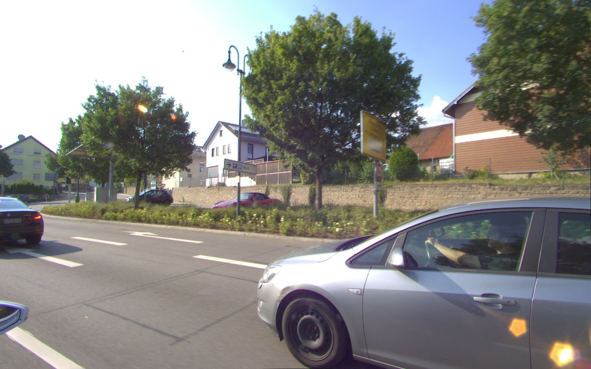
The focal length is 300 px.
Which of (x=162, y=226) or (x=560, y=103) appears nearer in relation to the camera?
(x=560, y=103)

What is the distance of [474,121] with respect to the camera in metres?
19.8

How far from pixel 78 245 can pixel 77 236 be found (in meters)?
2.46

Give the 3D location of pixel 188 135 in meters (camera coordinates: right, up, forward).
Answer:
(-6.57, 3.24, 18.57)

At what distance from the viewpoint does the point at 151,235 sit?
10839 millimetres

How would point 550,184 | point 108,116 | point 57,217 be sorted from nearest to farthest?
point 550,184 < point 108,116 < point 57,217

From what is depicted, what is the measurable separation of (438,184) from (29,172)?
81.0 meters

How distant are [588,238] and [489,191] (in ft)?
53.9

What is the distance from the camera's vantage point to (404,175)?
20867 mm

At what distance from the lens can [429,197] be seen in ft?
59.7

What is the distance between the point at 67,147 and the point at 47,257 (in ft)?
69.8

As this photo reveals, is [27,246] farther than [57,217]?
No

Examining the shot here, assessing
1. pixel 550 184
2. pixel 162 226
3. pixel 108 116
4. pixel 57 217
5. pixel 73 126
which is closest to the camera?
pixel 162 226

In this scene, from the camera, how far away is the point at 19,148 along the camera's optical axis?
211 feet

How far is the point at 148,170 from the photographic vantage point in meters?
18.6

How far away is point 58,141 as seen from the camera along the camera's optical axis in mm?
23201

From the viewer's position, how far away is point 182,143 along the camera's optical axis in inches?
728

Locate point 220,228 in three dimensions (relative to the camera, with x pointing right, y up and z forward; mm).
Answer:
(-2875, -1436, 11594)

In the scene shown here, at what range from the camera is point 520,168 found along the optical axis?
17.9 meters

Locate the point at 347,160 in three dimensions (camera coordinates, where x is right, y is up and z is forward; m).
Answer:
(2.27, 1.22, 13.15)

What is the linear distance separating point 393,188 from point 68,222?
61.6ft

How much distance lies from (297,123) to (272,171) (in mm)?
22867

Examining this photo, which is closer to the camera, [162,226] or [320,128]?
[320,128]
